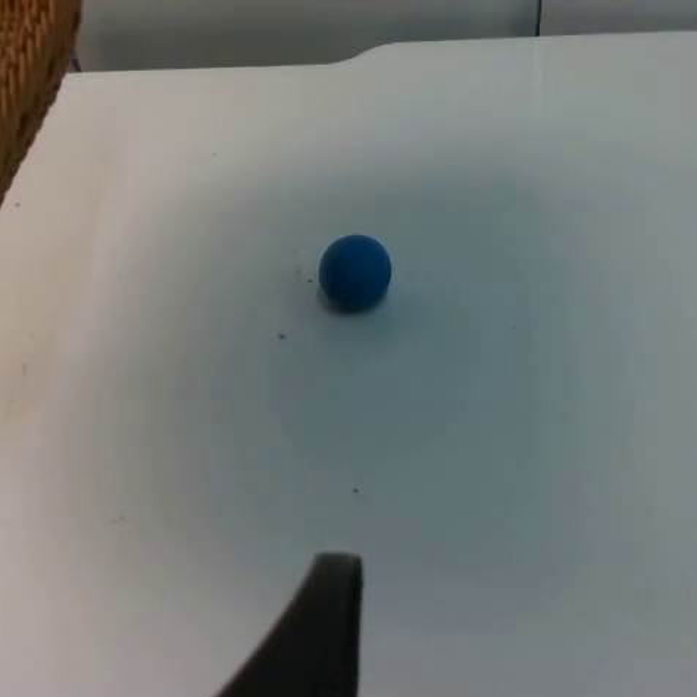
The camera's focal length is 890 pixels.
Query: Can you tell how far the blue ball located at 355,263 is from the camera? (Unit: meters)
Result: approx. 0.502 m
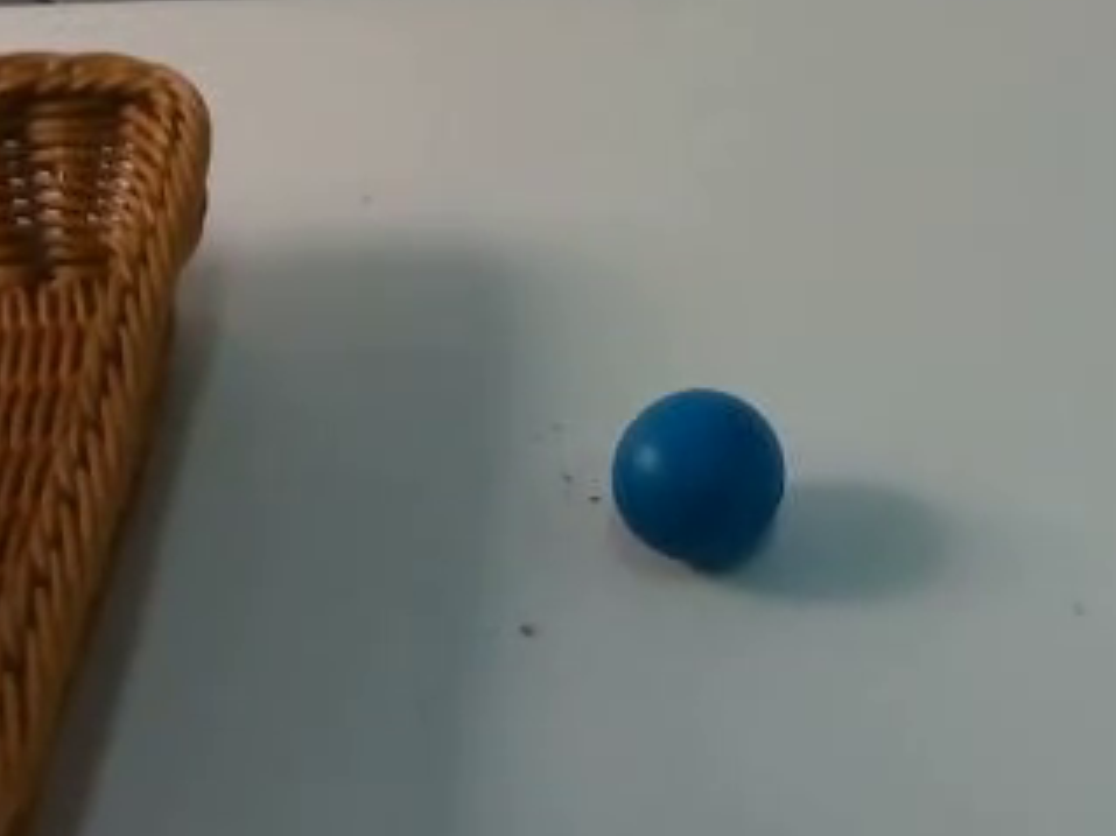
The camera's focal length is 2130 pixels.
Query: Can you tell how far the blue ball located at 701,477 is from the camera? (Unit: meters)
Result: approx. 0.498 m
